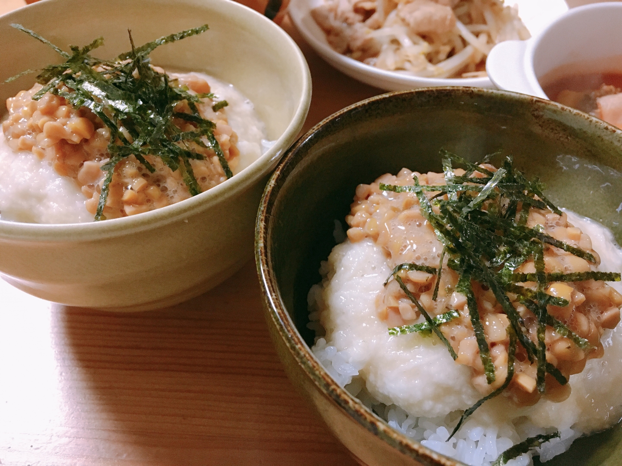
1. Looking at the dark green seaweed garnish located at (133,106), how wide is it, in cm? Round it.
roughly 9 cm
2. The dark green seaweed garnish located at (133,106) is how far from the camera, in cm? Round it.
roughly 25 cm
